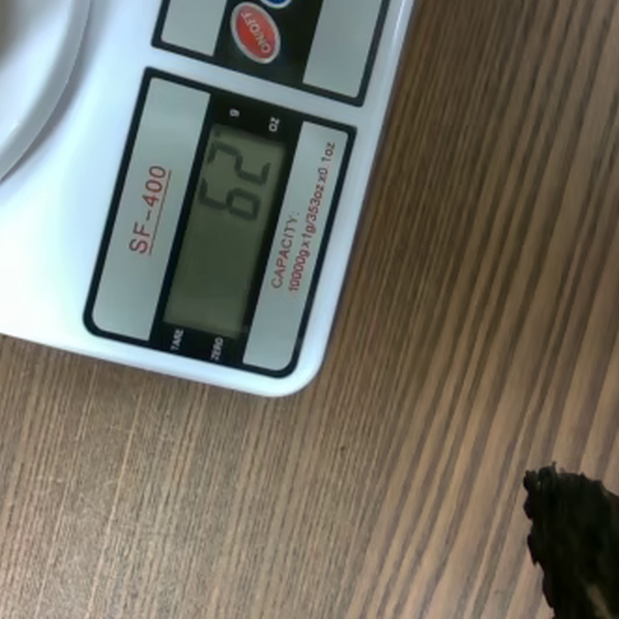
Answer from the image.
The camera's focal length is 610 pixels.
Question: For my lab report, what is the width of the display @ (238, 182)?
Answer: 2.0 cm

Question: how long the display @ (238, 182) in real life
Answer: 5.1 cm

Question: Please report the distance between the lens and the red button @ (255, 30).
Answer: 15.2 cm

